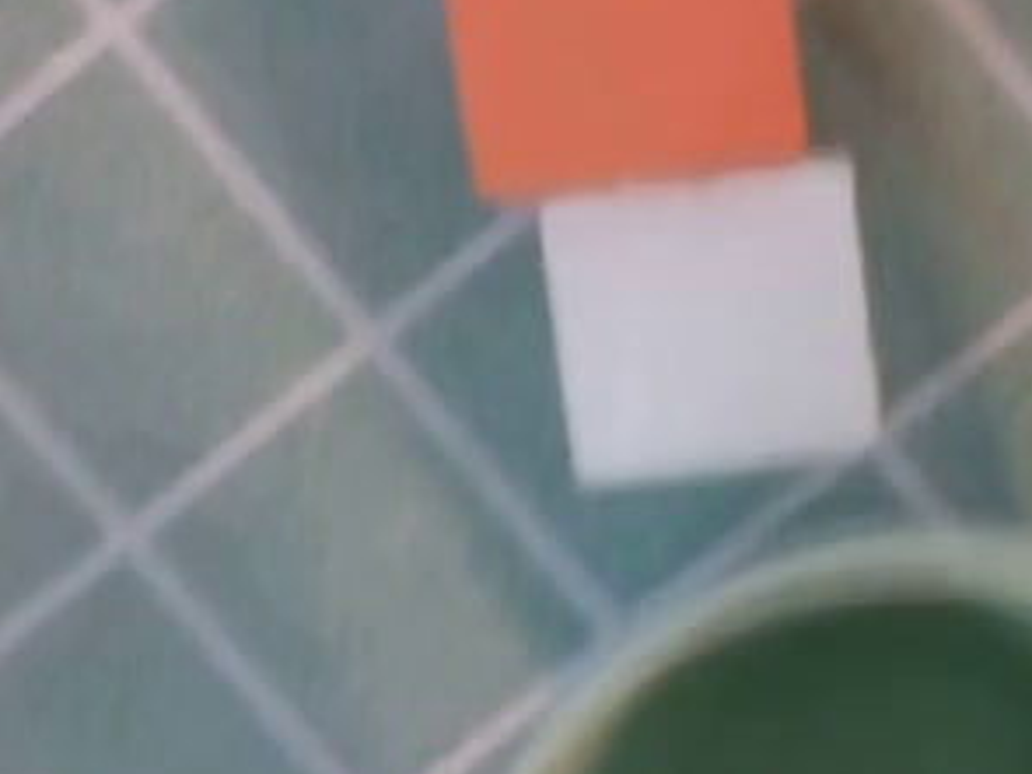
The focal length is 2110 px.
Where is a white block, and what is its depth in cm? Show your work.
Pixel: (711, 316)
Edge pixels: (559, 343), (864, 304)
Size in the image = √((864 - 559)² + (343 - 304)²) = 307 px
Actual size ≈ 3.4 cm
Depth = focal length × actual size / size in the image = 2110 × 3.4 / 307 = 23.4 cm
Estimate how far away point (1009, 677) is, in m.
0.255
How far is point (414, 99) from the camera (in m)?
0.256
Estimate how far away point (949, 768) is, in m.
0.258
